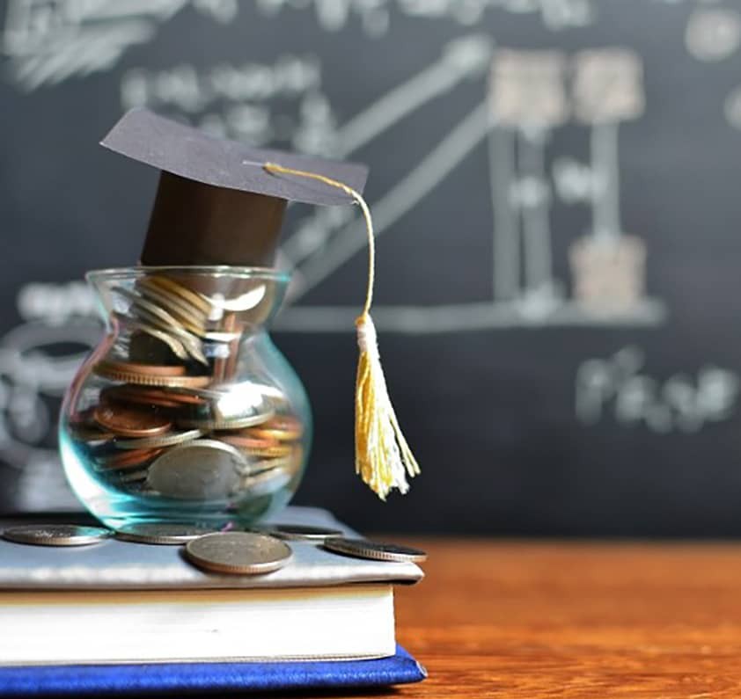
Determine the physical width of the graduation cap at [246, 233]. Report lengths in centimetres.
around 5.7 centimetres
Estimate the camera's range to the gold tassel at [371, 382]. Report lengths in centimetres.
around 36.5 centimetres
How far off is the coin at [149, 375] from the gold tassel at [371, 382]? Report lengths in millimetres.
around 52 millimetres
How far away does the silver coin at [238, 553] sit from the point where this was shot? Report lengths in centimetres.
around 33.1 centimetres
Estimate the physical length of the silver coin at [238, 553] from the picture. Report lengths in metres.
around 0.023 metres
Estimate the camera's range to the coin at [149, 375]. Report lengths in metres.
around 0.364 metres
